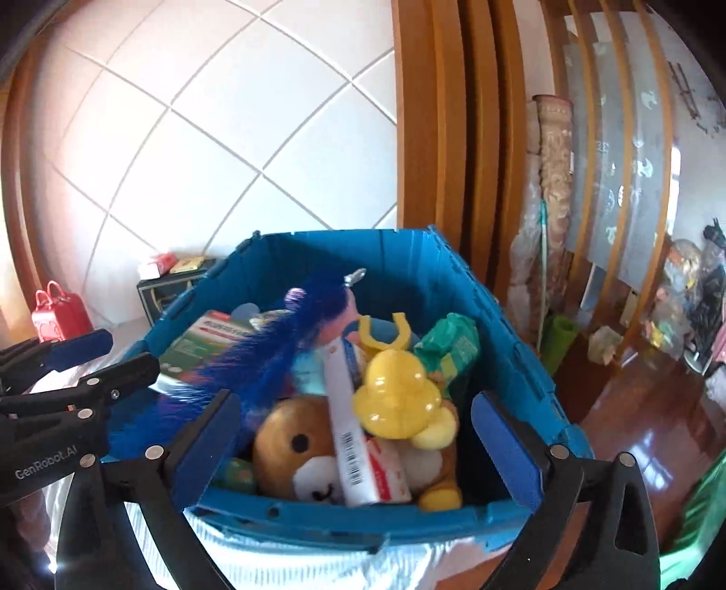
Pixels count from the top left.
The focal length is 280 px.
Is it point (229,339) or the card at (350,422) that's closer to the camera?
The card at (350,422)
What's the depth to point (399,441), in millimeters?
Approximately 169 millimeters
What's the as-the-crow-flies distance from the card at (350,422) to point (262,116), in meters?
Approximately 0.880 meters
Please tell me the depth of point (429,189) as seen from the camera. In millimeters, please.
Approximately 823 millimeters
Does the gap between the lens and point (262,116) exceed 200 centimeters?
No
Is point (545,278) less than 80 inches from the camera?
Yes
